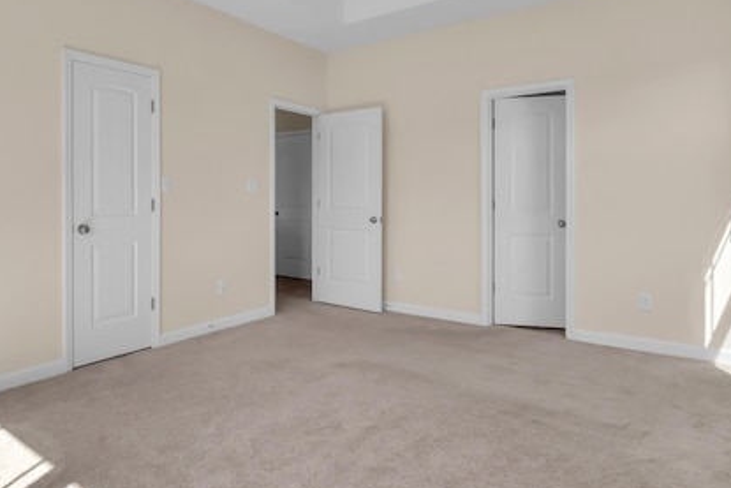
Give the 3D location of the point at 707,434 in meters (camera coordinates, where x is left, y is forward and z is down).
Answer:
(-1.60, 2.79, 0.90)

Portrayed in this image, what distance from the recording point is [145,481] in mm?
2026

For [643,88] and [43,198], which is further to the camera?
[643,88]

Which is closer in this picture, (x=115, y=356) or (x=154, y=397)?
(x=154, y=397)

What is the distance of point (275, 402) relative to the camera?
290 cm

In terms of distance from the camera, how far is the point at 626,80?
4159 millimetres

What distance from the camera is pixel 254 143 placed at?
4.67 m

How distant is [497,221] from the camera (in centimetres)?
489

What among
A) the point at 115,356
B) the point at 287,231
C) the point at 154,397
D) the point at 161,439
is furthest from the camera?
the point at 287,231

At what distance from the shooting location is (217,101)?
4240 millimetres

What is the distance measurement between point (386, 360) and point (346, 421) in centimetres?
109

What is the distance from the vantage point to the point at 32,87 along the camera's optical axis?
2.89m

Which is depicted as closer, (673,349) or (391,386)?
(391,386)

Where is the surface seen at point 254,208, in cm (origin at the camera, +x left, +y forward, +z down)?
(106, 473, -33)

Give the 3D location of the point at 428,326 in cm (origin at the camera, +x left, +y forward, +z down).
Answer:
(-53, 478, 73)

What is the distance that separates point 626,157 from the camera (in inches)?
165

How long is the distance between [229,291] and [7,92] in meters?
2.37

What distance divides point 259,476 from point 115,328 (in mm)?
1965

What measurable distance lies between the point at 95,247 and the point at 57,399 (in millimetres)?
1031

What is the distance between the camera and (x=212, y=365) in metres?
3.47

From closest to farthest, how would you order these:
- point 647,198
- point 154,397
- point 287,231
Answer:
point 154,397 < point 647,198 < point 287,231

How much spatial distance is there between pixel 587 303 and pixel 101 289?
372 centimetres

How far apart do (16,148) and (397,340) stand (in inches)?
120
